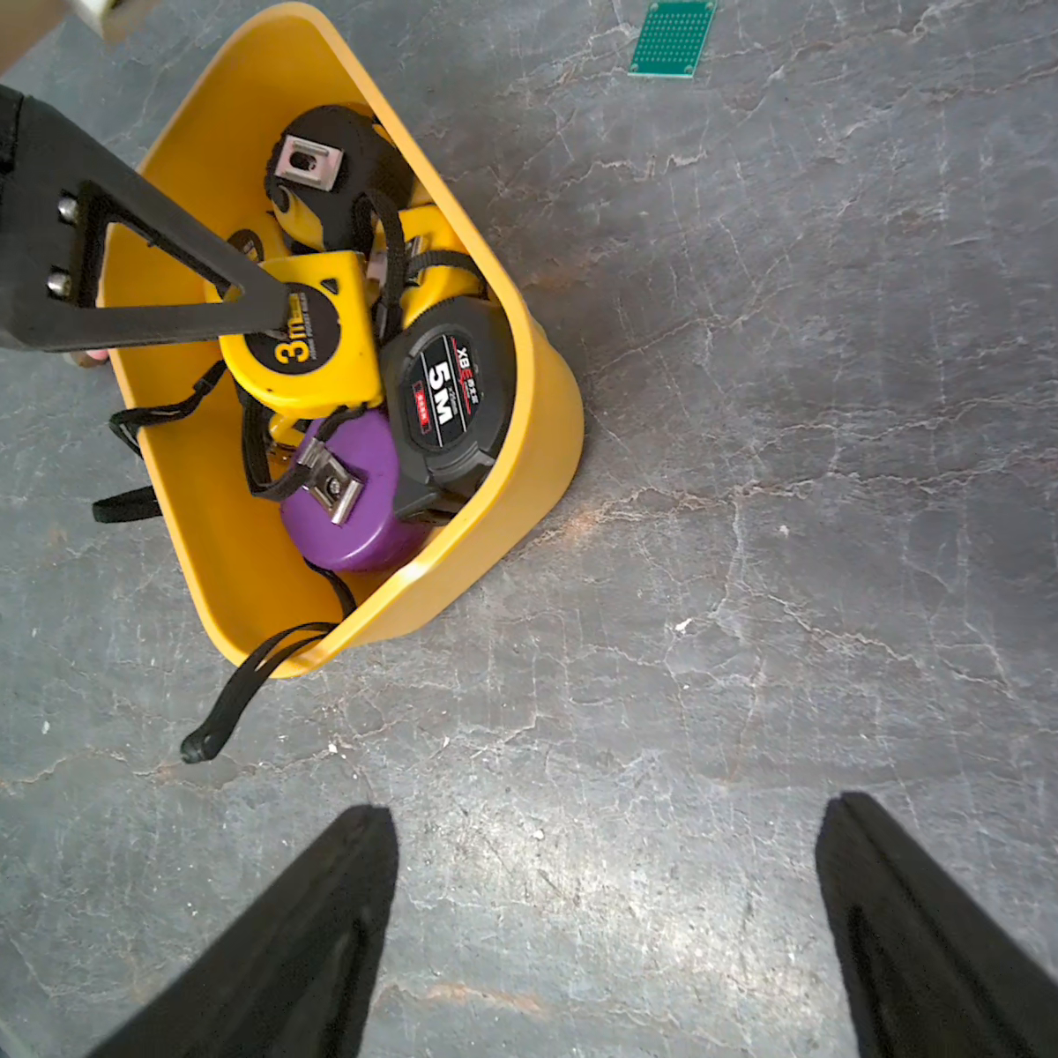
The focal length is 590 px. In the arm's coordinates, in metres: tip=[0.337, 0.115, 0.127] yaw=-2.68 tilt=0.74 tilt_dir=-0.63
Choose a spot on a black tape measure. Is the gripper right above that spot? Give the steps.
Black tape measure: pixel (451, 361)
Where the gripper would land: (742, 733)
Offset right in the image ~ -0.096 m
Offset up in the image ~ 0.122 m
Image right, in the arm's axes = (cos(yaw), sin(yaw)) = (cos(-2.68), sin(-2.68)) = (-0.895, -0.445)
Image up, in the arm's axes = (-sin(yaw), cos(yaw)) = (0.445, -0.895)
Move = offset right * image right + offset up * image up = -0.096 * (-0.895, -0.445) + 0.122 * (0.445, -0.895) = (0.140, -0.066) m
Target = tip + move = (0.337, 0.115) + (0.140, -0.066) = (0.477, 0.049) m
Distance to move = sqrt(0.140**2 + (-0.066)**2) = 0.155 m
Lined up (within 0.02 m)? 0.155 >= 0.02, so no
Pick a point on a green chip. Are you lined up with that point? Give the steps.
Green chip: pixel (681, 49)
Where the gripper would land: (742, 733)
Offset right in the image ~ -0.016 m
Offset up in the image ~ 0.251 m
Image right, in the arm's axes = (cos(yaw), sin(yaw)) = (cos(-2.68), sin(-2.68)) = (-0.895, -0.445)
Image up, in the arm's axes = (-sin(yaw), cos(yaw)) = (0.445, -0.895)
Move = offset right * image right + offset up * image up = -0.016 * (-0.895, -0.445) + 0.251 * (0.445, -0.895) = (0.126, -0.218) m
Target = tip + move = (0.337, 0.115) + (0.126, -0.218) = (0.463, -0.103) m
Distance to move = sqrt(0.126**2 + (-0.218)**2) = 0.252 m
Lined up (within 0.02 m)? 0.252 >= 0.02, so no
